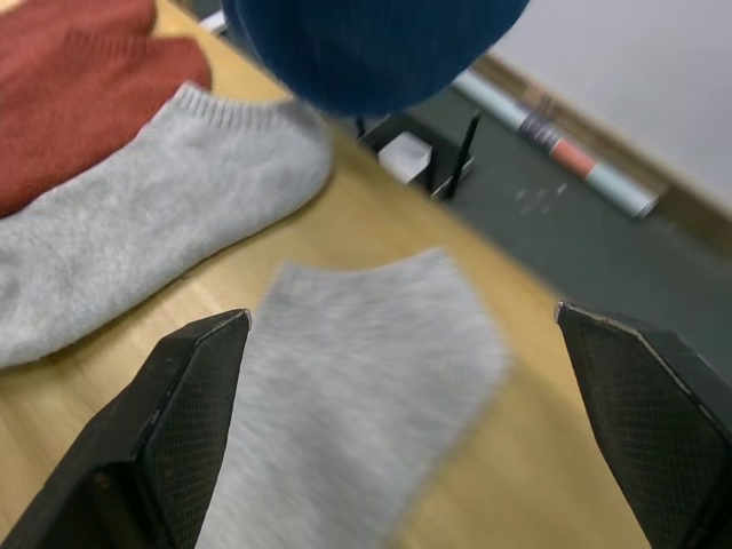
### Next: depth of the surface at x=15, y=344 minus depth of the surface at x=199, y=439. Answer in metres. Format: JSON
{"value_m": 0.101}

### Next: depth of the surface at x=392, y=378 minus depth of the surface at x=679, y=466. Answer in metres. Format: JSON
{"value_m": 0.121}

### Next: depth of the surface at x=404, y=225 minus depth of the surface at x=181, y=458. Answer in metres. Format: JSON
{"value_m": 0.153}

### Along the viewing direction, how far away is the surface at x=642, y=345, in metres? Format: JSON
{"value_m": 0.072}

### Not the pixel distance, the real one: how far is the surface at x=181, y=458 from the surface at x=679, y=466, in metres? Format: JSON
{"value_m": 0.074}

